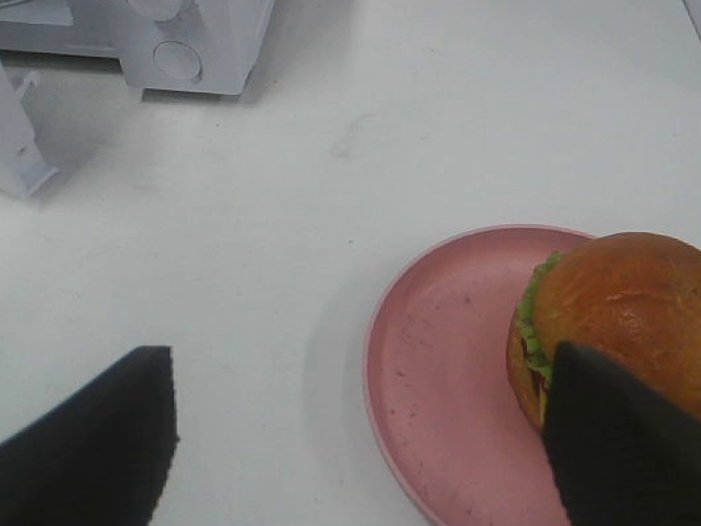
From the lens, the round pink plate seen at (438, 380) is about 38 centimeters away.
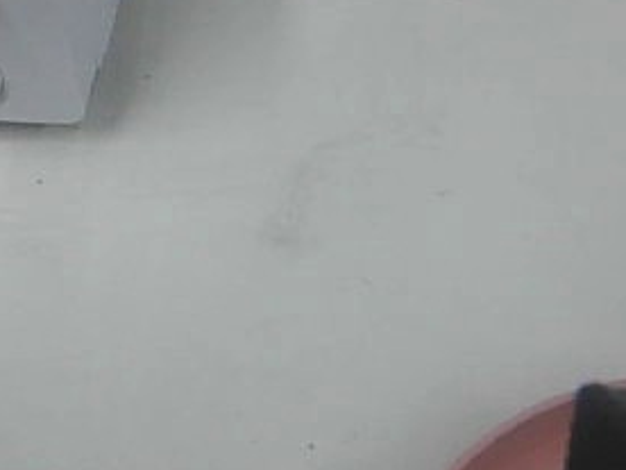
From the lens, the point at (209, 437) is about 40 centimeters away.
